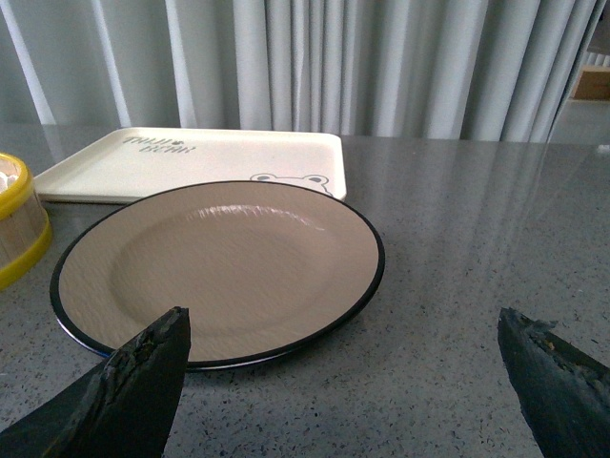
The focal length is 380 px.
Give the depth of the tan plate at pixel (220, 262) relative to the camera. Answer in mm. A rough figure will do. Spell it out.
three hundred six millimetres

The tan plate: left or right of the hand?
left

